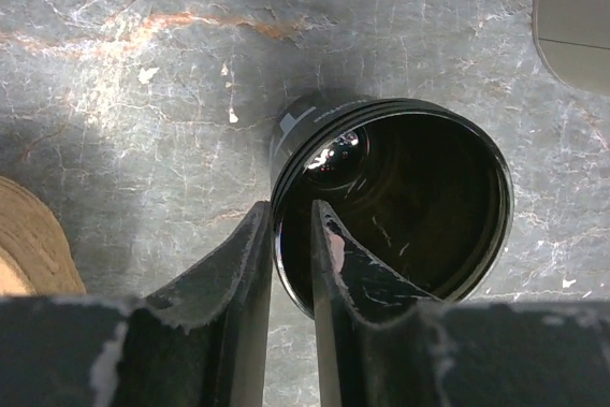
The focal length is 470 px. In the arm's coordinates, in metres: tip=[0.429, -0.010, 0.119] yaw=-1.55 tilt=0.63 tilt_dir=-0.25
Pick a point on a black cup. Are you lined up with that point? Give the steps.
Black cup: pixel (388, 157)
Spot straight below the gripper: (253, 134)
Error right in the picture: about 0.056 m
Error up in the picture: about -0.001 m
Picture right, in the arm's axes = (cos(yaw), sin(yaw)) = (cos(-1.55), sin(-1.55)) = (0.021, -1.000)
Picture up, in the arm's axes = (-sin(yaw), cos(yaw)) = (1.000, 0.021)
Move = error right * picture right + error up * picture up = 0.056 * (0.021, -1.000) + (-0.001) * (1.000, 0.021) = (0.000, -0.056) m
Goal = tip + move = (0.429, -0.010) + (0.000, -0.056) = (0.429, -0.066) m
Length of the move = sqrt(0.000^2 + (-0.056)^2) = 0.056 m
Lined up (within 0.02 m)? 0.056 >= 0.02, so no
